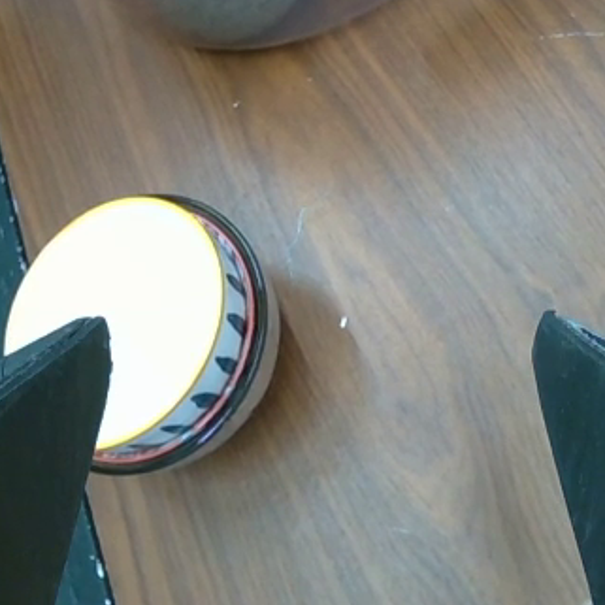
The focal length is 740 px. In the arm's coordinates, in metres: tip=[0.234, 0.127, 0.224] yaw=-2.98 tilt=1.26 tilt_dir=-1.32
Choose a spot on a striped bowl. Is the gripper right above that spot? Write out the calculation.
Striped bowl: at (132, 327)
Going straight down, the gripper lands at: (454, 446)
Offset right in the image ≈ -0.120 m
Offset up in the image ≈ 0.043 m
Image right, in the arm's axes = (cos(yaw), sin(yaw)) = (cos(-2.98), sin(-2.98)) = (-0.987, -0.161)
Image up, in the arm's axes = (-sin(yaw), cos(yaw)) = (0.161, -0.987)
Move = offset right × image right + offset up × image up = -0.120 × (-0.987, -0.161) + 0.043 × (0.161, -0.987) = (0.125, -0.023) m
New position = tip + move = (0.234, 0.127) + (0.125, -0.023) = (0.359, 0.104) m
Length of the move = √(0.125² + (-0.023)²) = 0.127 m
Lined up (within 0.02 m)? 0.127 ≥ 0.02, so no
